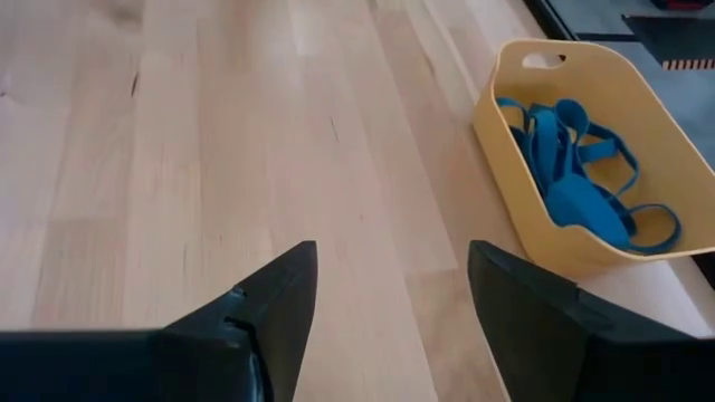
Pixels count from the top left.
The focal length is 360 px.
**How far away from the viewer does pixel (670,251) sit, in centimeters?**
Maybe 28.7 centimeters.

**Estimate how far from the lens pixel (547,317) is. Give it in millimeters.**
Maybe 69 millimeters.

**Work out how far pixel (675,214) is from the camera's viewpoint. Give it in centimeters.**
The camera is 29.6 centimeters from pixel (675,214).

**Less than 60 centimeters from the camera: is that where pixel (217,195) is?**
Yes.

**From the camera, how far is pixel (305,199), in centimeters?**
The camera is 28.5 centimeters from pixel (305,199).

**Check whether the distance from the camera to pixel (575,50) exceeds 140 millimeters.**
Yes.

